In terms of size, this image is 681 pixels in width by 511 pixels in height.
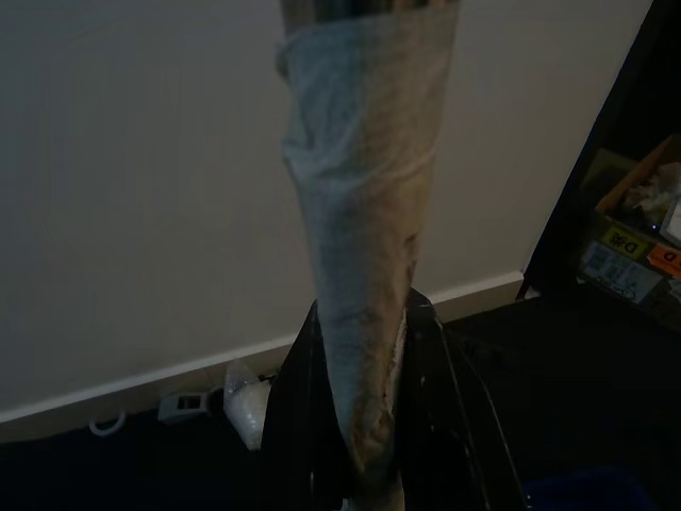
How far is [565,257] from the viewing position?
968mm

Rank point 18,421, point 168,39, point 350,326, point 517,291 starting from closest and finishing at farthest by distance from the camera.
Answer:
point 350,326 → point 168,39 → point 18,421 → point 517,291

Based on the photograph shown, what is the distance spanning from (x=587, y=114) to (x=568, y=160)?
3.22 inches

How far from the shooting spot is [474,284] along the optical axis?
0.861 meters

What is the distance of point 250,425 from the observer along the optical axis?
27.48 inches

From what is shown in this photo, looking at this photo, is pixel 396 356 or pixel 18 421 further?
pixel 18 421

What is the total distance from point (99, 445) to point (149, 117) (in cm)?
56.1

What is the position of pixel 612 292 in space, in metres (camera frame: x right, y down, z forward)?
(0.580, 0.089, 0.933)

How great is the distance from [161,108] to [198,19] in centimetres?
9.2

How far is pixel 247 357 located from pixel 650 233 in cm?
82.1

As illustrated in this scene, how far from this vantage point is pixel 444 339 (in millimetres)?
74

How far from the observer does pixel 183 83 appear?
422mm

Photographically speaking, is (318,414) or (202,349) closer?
(318,414)

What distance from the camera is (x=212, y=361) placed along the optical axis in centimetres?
72.6

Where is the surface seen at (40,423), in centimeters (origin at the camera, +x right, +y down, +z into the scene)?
(-47.6, 27.2, 68.6)

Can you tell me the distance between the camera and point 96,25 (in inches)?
14.46

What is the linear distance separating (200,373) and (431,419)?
73.6 centimetres

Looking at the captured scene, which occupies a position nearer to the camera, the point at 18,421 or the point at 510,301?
the point at 18,421

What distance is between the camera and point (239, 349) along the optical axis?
739mm

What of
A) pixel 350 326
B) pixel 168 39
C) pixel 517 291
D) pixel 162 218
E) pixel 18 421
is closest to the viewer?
pixel 350 326

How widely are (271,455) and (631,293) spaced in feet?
3.412

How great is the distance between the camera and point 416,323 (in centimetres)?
7.5

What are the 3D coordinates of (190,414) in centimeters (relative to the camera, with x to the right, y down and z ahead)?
(-25.3, 27.3, 72.5)
